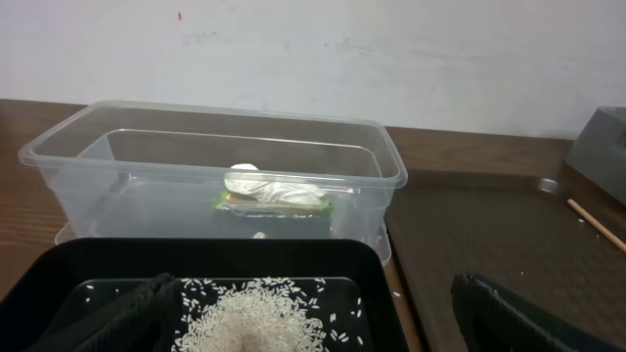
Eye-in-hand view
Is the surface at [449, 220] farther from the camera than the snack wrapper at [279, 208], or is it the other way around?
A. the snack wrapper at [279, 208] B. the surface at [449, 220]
B.

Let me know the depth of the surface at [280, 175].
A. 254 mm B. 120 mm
A.

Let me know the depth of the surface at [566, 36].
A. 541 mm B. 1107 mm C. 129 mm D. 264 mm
A.

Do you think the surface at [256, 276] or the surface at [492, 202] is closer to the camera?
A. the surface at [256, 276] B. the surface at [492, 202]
A.

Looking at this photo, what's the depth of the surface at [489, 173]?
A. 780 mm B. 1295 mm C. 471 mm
C.

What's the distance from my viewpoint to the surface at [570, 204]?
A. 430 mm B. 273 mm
A.

